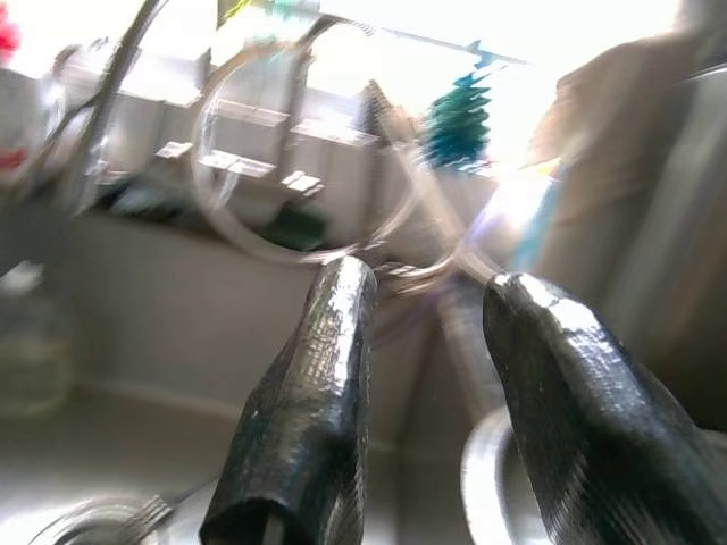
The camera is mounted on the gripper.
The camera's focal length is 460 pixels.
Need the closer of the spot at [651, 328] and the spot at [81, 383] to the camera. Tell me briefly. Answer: Looks like the spot at [651, 328].
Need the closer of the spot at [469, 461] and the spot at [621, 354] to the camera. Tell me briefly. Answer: Looks like the spot at [621, 354].
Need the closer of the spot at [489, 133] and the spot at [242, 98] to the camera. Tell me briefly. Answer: Looks like the spot at [489, 133].
